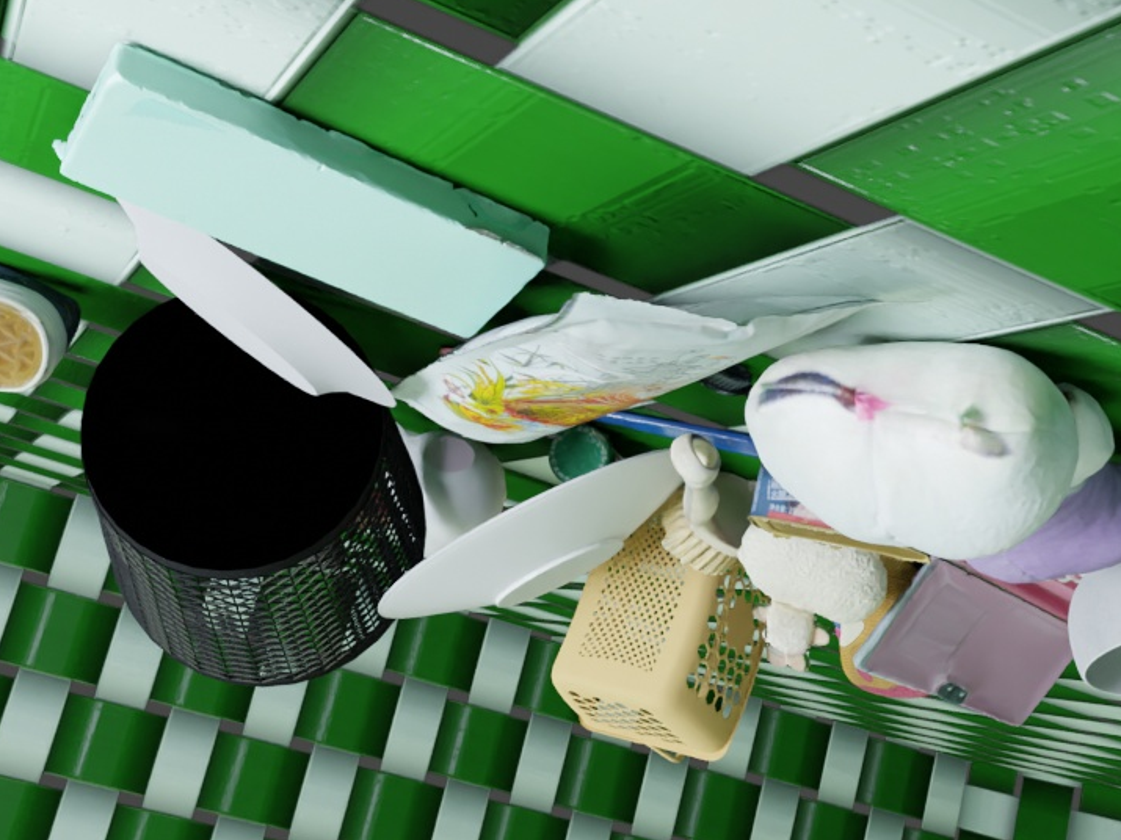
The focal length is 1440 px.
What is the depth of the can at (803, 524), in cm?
77.6
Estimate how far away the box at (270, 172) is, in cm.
59.6
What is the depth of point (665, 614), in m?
1.010
